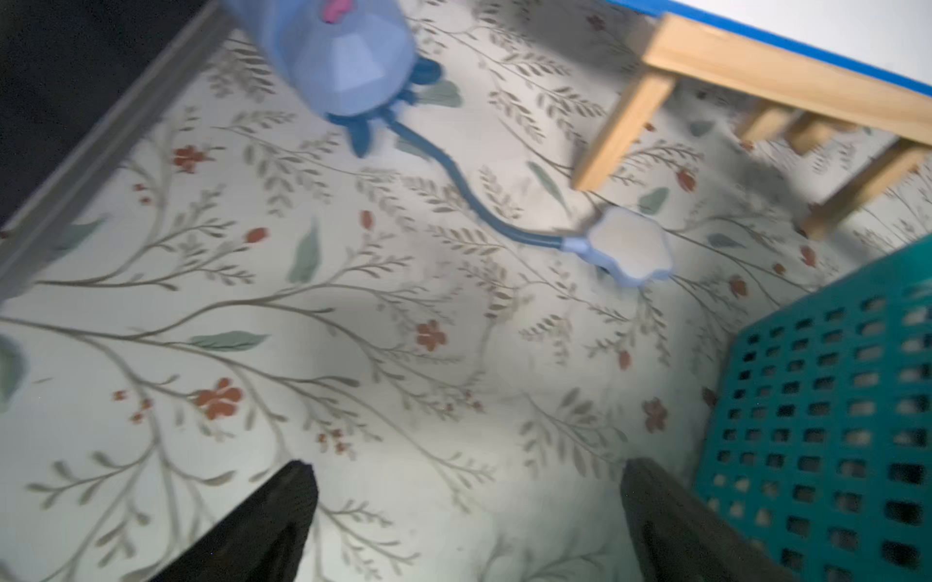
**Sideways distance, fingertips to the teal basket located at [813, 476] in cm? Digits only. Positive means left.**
-12.5

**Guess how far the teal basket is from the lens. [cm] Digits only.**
11.7

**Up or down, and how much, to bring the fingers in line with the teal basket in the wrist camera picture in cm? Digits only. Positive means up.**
-2.0

